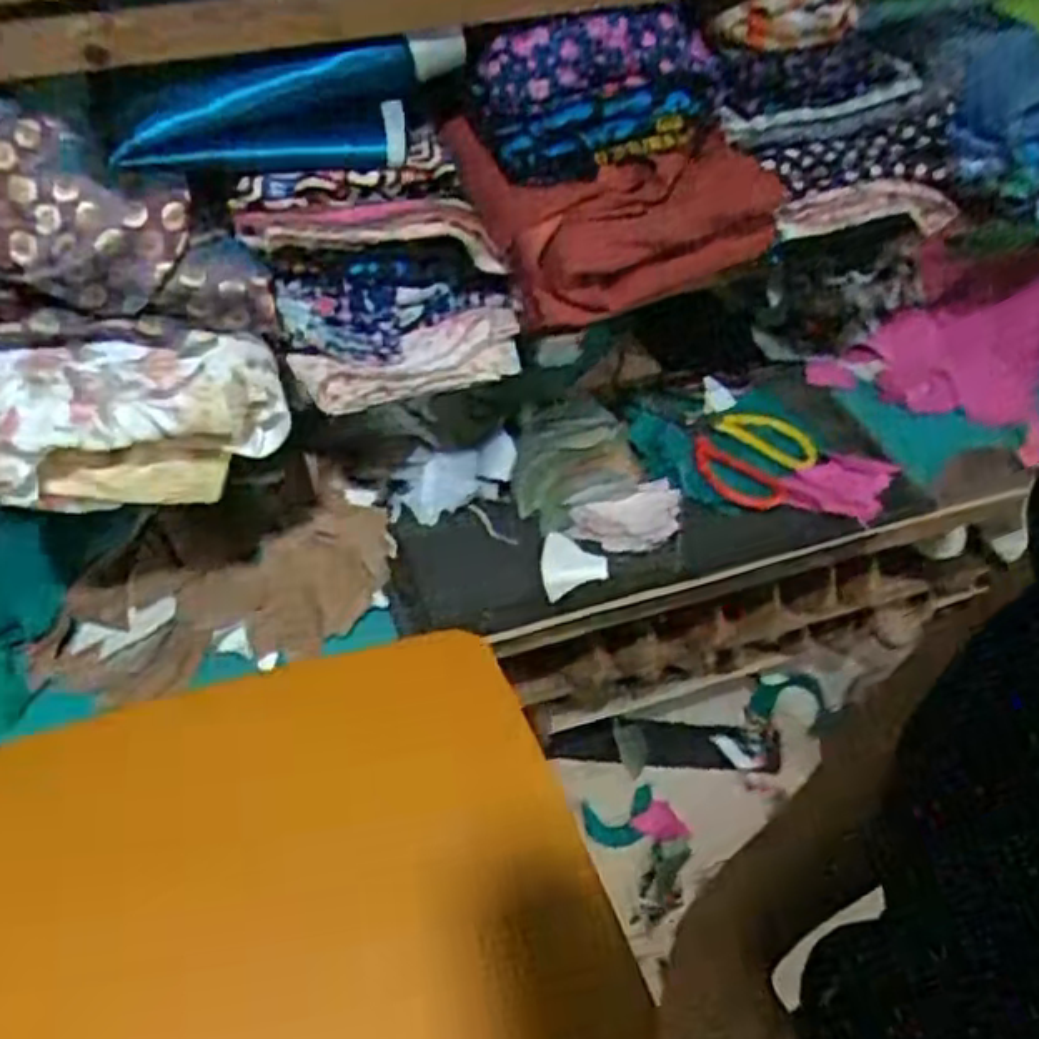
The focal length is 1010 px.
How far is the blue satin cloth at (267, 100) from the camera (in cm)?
66.7
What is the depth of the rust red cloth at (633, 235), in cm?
74.2
